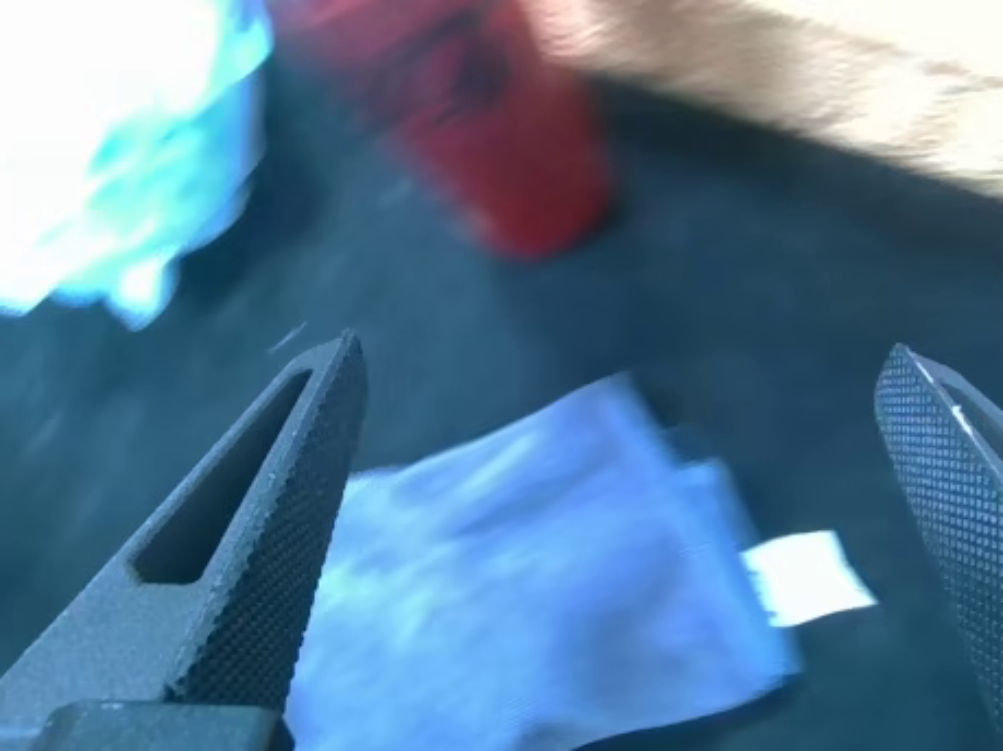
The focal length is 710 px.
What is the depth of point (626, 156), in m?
0.26
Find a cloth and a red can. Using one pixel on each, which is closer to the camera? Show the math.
Cloth: pixel (529, 579), depth: about 22.6 cm
Red can: pixel (473, 132), depth: about 18.0 cm
Depths: 18.0 < 22.6
Answer: red can
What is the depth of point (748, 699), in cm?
20.1
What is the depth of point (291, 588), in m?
0.09
